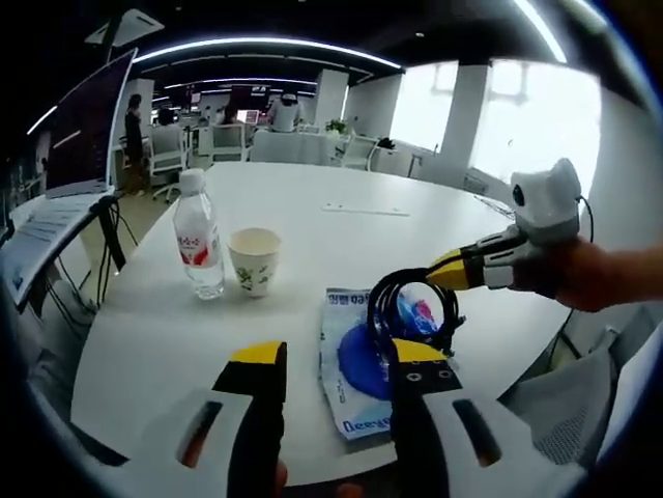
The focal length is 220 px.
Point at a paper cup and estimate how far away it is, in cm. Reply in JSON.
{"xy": [263, 254], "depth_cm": 25.6}
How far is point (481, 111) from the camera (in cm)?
214.5
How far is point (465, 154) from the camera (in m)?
2.609
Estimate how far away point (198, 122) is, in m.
2.614
